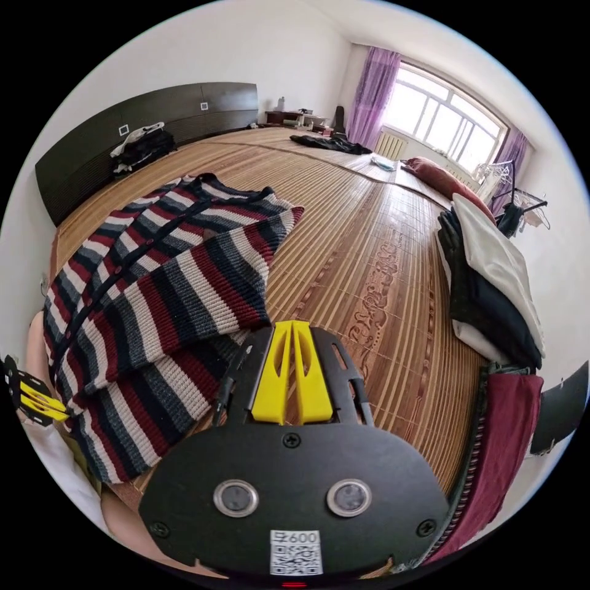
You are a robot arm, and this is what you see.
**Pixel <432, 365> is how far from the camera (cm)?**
Looks like 19.6 cm.

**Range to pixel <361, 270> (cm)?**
About 29.3 cm from the camera.

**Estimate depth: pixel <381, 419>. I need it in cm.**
Somewhere near 16.0 cm.

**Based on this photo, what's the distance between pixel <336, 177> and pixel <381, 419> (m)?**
0.737 m

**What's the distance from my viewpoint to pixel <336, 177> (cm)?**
Pixel <336, 177> sits about 55.5 cm away.

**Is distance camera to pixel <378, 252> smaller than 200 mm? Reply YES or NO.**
NO

